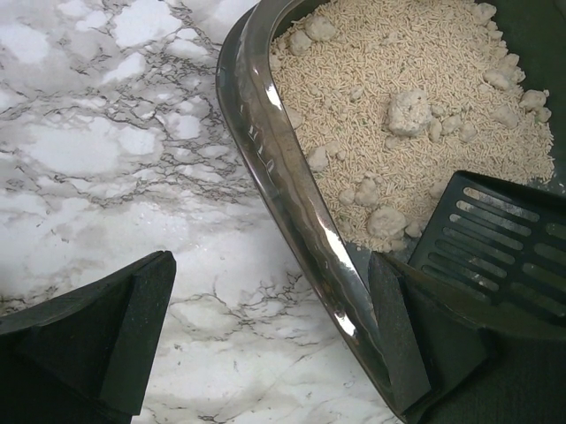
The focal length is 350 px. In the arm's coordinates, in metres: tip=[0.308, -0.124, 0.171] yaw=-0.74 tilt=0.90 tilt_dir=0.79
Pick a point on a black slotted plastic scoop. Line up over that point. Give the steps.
Black slotted plastic scoop: pixel (492, 242)
Going straight down, the gripper lands at: (268, 243)
Error right in the image ≈ 0.159 m
Error up in the image ≈ 0.003 m
Image right, in the arm's axes = (cos(yaw), sin(yaw)) = (cos(-0.74), sin(-0.74)) = (0.738, -0.674)
Image up, in the arm's axes = (-sin(yaw), cos(yaw)) = (0.674, 0.738)
Move = error right * image right + error up * image up = 0.159 * (0.738, -0.674) + 0.003 * (0.674, 0.738) = (0.119, -0.105) m
New position = tip + move = (0.308, -0.124) + (0.119, -0.105) = (0.427, -0.229) m
Distance to move = sqrt(0.119^2 + (-0.105)^2) = 0.159 m
Lined up already (within 0.02 m)? 0.159 >= 0.02, so no
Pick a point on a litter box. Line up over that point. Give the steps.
Litter box: pixel (332, 264)
Going straight down, the gripper lands at: (268, 243)
Error right in the image ≈ 0.040 m
Error up in the image ≈ -0.010 m
Image right, in the arm's axes = (cos(yaw), sin(yaw)) = (cos(-0.74), sin(-0.74)) = (0.738, -0.674)
Image up, in the arm's axes = (-sin(yaw), cos(yaw)) = (0.674, 0.738)
Move = error right * image right + error up * image up = 0.040 * (0.738, -0.674) + (-0.010) * (0.674, 0.738) = (0.023, -0.034) m
New position = tip + move = (0.308, -0.124) + (0.023, -0.034) = (0.331, -0.158) m
Distance to move = sqrt(0.023^2 + (-0.034)^2) = 0.041 m
Lined up already (within 0.02 m)? 0.041 >= 0.02, so no
